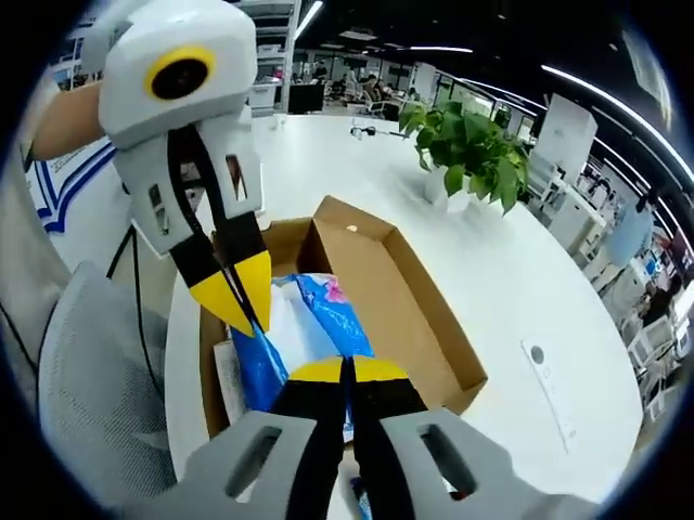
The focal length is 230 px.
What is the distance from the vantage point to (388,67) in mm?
4538

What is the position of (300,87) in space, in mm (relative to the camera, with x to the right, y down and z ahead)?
(-525, -1880, 1996)

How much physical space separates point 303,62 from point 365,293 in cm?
661.4

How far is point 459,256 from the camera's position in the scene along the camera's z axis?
17.91 inches

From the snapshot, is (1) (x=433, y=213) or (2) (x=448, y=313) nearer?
(2) (x=448, y=313)

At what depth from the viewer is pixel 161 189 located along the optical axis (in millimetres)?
78

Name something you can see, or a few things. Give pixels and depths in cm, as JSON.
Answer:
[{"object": "blue soft pack", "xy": [315, 325], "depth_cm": 14.0}]

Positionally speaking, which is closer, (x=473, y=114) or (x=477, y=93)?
(x=473, y=114)

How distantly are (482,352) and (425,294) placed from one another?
0.14 meters

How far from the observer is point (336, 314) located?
0.15m

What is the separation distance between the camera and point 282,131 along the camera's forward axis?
37.86 inches

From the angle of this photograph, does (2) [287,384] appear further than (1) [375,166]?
No

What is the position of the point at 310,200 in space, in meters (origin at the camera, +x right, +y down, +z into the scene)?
(-0.089, -0.130, 0.525)

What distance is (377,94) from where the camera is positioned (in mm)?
4443

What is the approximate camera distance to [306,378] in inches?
3.21

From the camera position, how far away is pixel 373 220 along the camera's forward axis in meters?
0.38

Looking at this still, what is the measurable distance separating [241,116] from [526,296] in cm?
57.1

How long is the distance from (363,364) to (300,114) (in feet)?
9.01
